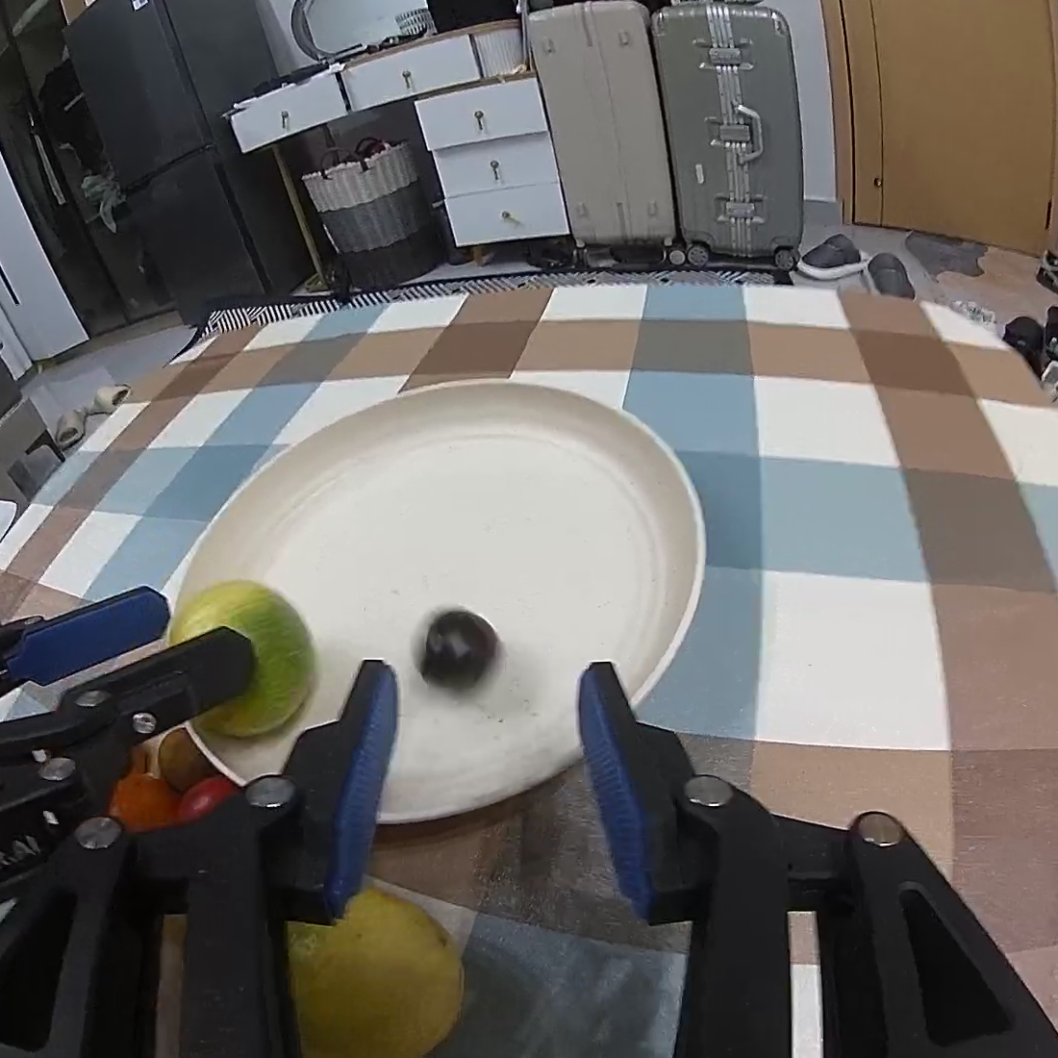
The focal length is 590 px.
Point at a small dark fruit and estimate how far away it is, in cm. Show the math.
Position in the image: (456, 646)
Edges: (443, 688), (474, 613)
Apparent span = √((474 − 443)² + (688 − 613)²) = 81 px
Physical span ≈ 2.8 cm
Depth = focal length × physical span / apparent span = 590 × 2.8 / 81 = 20.4 cm
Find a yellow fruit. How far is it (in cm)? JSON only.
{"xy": [372, 977], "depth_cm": 10.2}
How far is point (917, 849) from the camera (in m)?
0.06
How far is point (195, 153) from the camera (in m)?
1.69
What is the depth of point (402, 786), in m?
0.18
